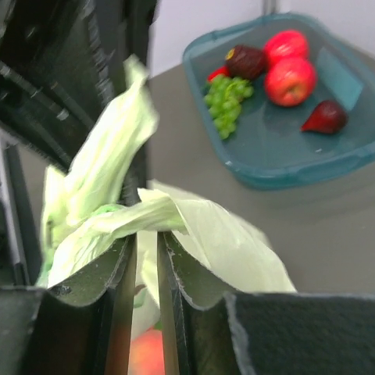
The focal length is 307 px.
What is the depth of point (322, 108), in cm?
47.9
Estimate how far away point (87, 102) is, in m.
0.112
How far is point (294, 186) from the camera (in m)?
0.462
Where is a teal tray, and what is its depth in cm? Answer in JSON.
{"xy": [279, 177], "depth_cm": 38.6}
